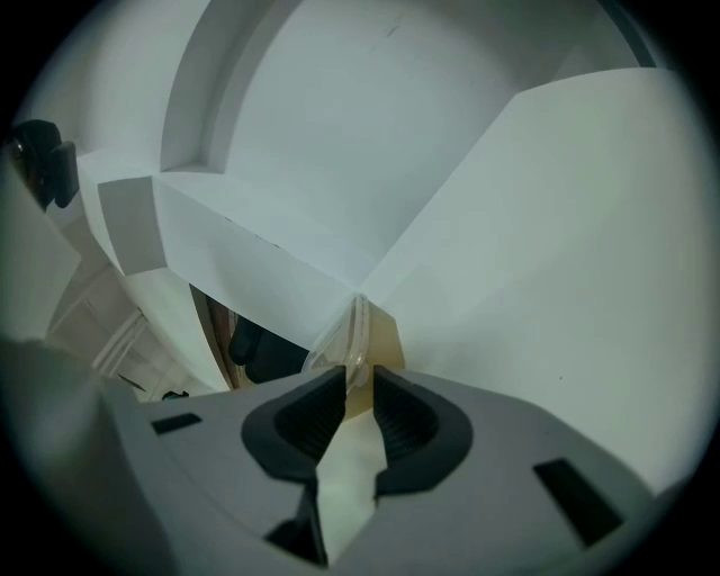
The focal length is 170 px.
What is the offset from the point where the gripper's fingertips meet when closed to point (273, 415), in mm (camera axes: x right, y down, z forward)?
(-21, -10, -62)

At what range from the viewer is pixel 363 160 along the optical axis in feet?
1.242

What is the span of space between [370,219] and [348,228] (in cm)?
7.4

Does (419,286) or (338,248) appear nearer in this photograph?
(419,286)

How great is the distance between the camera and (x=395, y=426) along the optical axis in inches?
2.99

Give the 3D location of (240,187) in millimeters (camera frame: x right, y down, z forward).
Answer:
(-369, -306, 426)

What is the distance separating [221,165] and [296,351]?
32.23 inches

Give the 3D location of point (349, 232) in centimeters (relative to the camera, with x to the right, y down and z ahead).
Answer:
(-2.7, -16.3, 51.0)

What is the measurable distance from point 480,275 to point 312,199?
48.3 cm

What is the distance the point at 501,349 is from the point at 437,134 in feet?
1.574

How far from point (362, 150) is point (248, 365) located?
111.5 cm

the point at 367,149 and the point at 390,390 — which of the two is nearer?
the point at 390,390

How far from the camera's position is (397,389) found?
0.258 ft

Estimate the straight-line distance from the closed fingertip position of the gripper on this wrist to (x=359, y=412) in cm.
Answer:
8.2

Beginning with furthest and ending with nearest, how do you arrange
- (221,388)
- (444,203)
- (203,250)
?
(221,388) → (203,250) → (444,203)

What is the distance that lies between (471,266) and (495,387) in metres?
0.090

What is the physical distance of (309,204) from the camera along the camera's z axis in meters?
0.470

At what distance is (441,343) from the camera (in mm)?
114

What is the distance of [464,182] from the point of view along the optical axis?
0.603ft

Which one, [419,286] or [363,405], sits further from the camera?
[419,286]

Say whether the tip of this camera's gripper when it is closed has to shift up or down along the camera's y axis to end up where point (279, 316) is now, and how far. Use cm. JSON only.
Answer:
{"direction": "down", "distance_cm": 5.2}

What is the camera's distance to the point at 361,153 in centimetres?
36.9

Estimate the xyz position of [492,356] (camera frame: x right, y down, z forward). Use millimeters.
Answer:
(74, 39, 76)

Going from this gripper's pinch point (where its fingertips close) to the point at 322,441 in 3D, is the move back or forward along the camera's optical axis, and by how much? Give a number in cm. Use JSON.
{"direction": "back", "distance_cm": 3.8}

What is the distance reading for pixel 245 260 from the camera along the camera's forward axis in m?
0.399

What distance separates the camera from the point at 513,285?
0.268ft

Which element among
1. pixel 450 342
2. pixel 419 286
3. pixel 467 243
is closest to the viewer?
pixel 450 342
